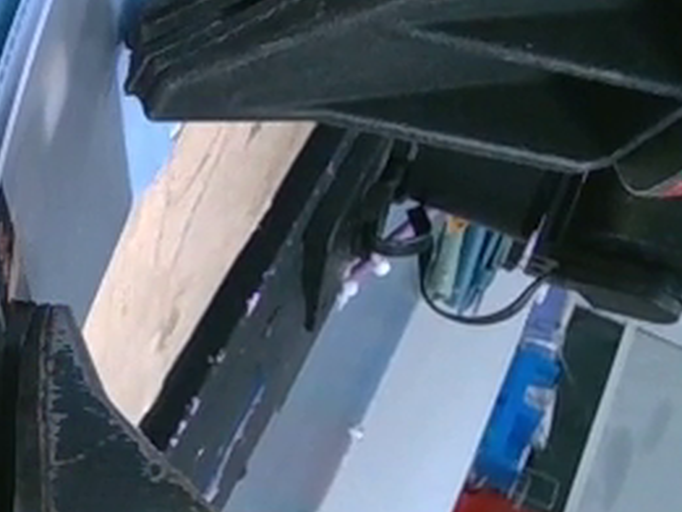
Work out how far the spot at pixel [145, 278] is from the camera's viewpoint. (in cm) 26.1 centimetres
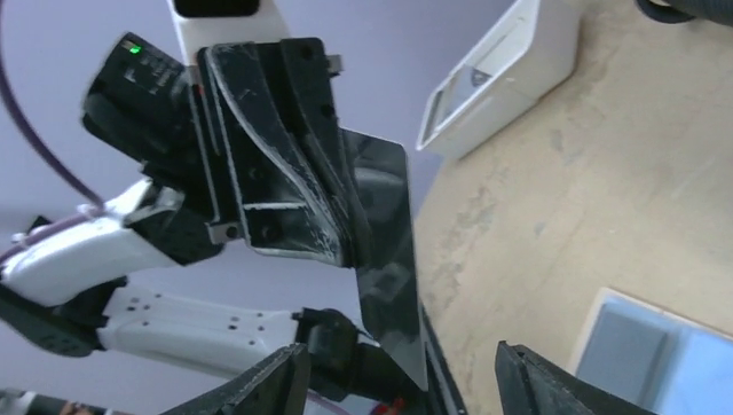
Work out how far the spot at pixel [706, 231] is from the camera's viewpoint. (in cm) 28.2 centimetres
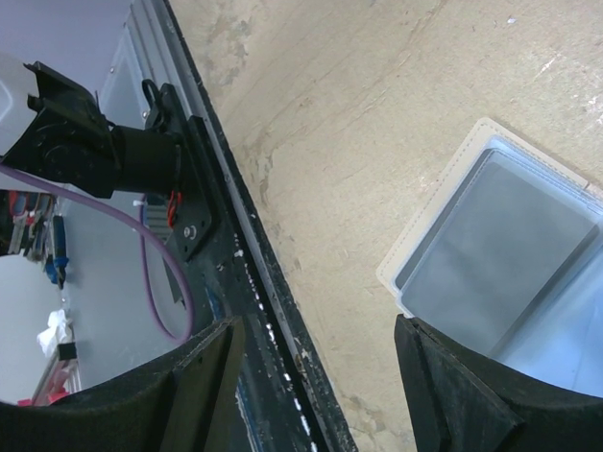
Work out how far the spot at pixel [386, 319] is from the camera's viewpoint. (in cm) 24.0 centimetres
